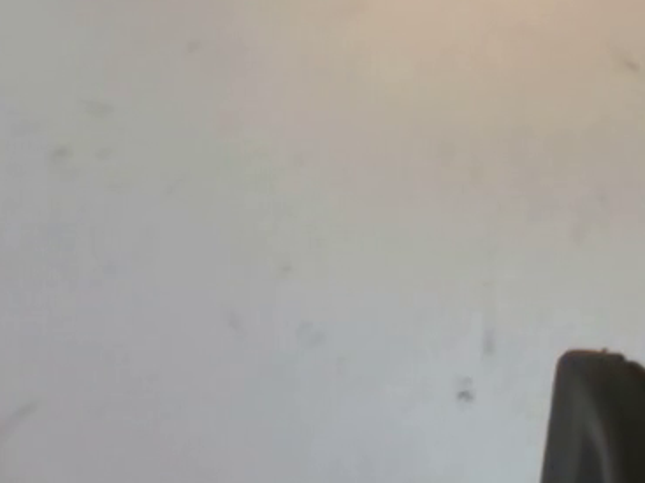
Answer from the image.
How far is the spot at pixel (633, 410) to the spot at pixel (535, 76)?
A) 0.059 meters
B) 0.104 meters

B)

0.4 meters — is the spot at pixel (547, 95) closer than that to the camera?
A) Yes
B) No

A)

Does the spot at pixel (535, 76) sit beyond the 0.27 meters mark from the camera?
A) No
B) Yes

A)

I want to know how far the spot at pixel (529, 62) is from the camera.
A) 0.121 meters
B) 0.193 meters

B)

How far is the spot at pixel (589, 11) from me, looking through this camera?
A) 0.199 meters
B) 0.141 meters
C) 0.099 meters
D) 0.283 meters

A)

Tell me if the spot at pixel (624, 34) is nearer to the camera than 0.09 meters.
A) Yes
B) No

B)

Tell me the depth offset from the spot at pixel (633, 410) to the spot at pixel (475, 72).
A) 0.089 meters
B) 0.043 meters

A)

